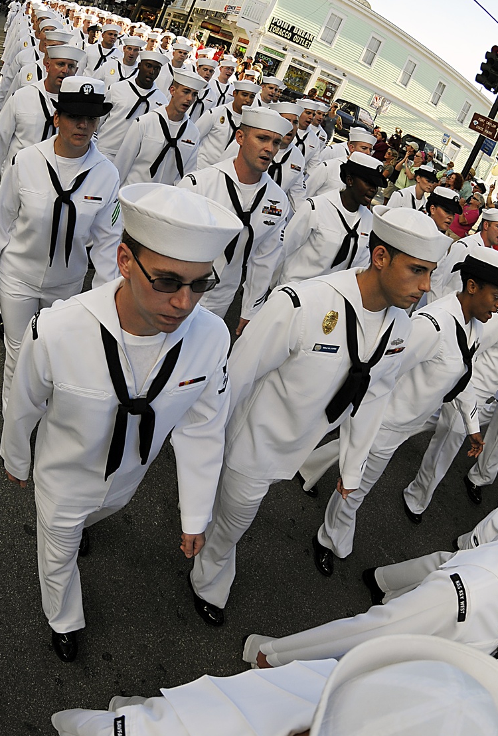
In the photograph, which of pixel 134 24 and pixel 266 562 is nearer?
pixel 266 562

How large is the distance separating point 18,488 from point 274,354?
79.6 inches

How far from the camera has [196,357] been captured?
3.10 metres

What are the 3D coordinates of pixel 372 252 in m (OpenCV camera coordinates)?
(0.68, -0.64, 3.86)

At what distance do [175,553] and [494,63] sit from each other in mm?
13421

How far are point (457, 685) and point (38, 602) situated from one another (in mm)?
3001

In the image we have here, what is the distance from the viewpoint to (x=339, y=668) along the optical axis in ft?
5.03

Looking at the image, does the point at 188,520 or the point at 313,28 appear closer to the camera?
the point at 188,520

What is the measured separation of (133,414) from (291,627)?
2271 mm

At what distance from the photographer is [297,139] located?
35.7ft

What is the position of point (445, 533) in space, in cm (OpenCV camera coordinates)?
(178, 149, 650)

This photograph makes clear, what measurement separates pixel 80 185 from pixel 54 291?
0.78 metres

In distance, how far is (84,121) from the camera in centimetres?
455

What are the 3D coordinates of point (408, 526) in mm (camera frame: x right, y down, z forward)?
(1412, 1391, 6344)

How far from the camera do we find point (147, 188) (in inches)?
111

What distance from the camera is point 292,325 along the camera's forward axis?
3.79 metres

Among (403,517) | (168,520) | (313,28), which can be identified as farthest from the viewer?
(313,28)

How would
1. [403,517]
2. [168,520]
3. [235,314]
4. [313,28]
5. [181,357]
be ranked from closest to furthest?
[181,357] → [168,520] → [403,517] → [235,314] → [313,28]

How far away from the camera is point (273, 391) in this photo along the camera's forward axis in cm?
408

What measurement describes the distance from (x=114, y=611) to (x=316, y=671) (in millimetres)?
2172

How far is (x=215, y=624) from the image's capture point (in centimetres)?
431

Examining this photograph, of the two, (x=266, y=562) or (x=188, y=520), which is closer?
(x=188, y=520)

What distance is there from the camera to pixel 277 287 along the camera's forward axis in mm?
3989
